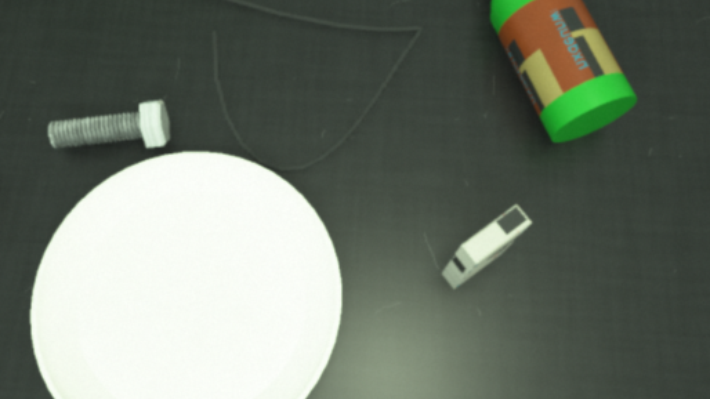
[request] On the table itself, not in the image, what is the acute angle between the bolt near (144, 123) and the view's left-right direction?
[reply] 7 degrees
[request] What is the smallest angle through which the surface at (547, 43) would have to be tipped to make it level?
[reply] 33 degrees
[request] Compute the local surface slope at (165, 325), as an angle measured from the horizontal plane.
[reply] 0 degrees
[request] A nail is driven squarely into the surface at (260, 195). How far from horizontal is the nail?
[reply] 59 degrees
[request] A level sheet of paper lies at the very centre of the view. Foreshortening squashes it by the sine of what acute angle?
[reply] 73 degrees
